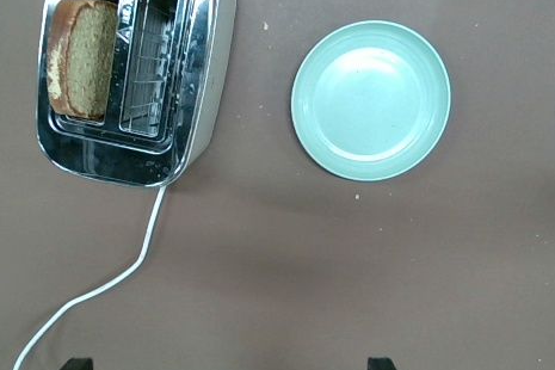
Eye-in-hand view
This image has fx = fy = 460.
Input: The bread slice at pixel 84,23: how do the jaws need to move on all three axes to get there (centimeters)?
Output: Left by 14.1 cm / up by 18.5 cm / forward by 24.4 cm.
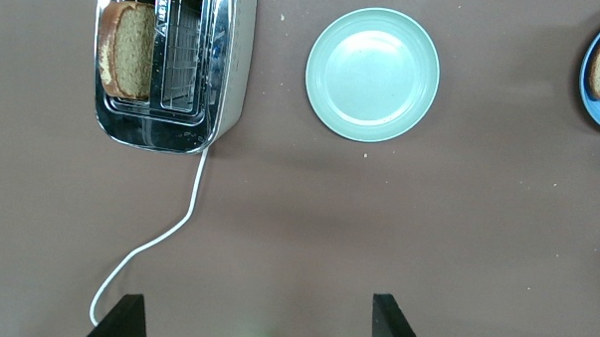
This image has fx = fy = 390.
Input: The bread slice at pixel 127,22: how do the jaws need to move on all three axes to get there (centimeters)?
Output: Left by 15.5 cm / up by 18.1 cm / forward by 25.4 cm.
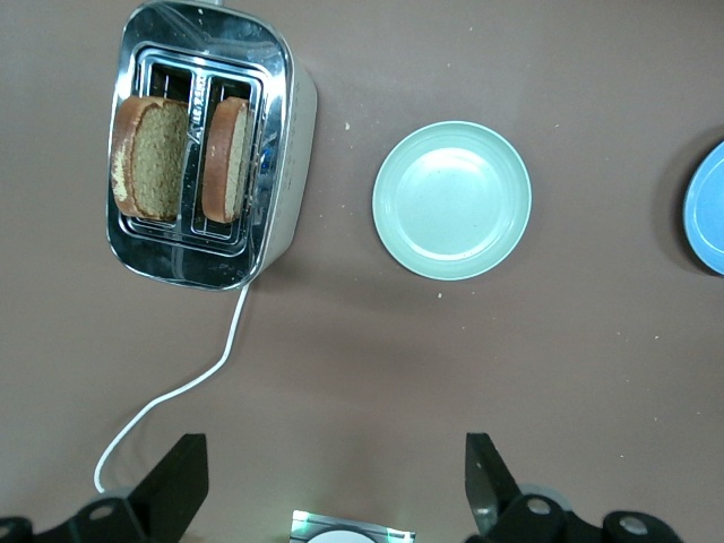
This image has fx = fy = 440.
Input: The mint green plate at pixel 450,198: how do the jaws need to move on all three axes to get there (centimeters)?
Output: Right by 11.9 cm / up by 12.7 cm / forward by 41.4 cm.
